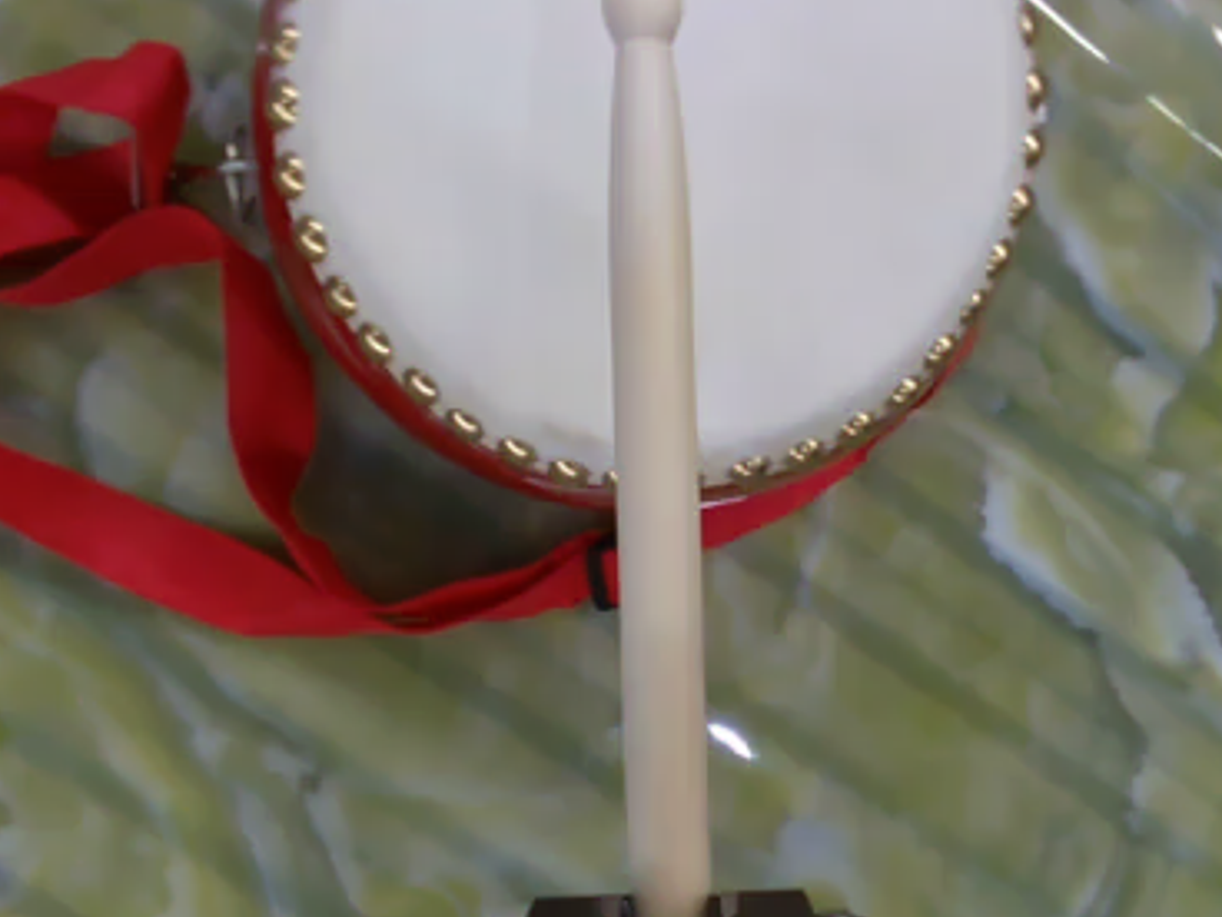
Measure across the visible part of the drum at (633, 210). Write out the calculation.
Physical size ≈ 16.6 cm
Edges: (263, 210), (1031, 210)
Apparent size = 1031 - 263 = 768 px
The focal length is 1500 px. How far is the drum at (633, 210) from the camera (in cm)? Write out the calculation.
Distance from the camera = focal length * physical size / apparent size = 1500 * 16.6 / 768 = 32.4 cm
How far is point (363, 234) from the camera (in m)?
0.309
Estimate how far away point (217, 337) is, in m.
0.412
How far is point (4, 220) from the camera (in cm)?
38.2
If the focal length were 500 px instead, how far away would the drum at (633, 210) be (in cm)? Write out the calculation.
Distance from the camera = focal length * physical size / apparent size = 500 * 16.6 / 768 = 10.8 cm
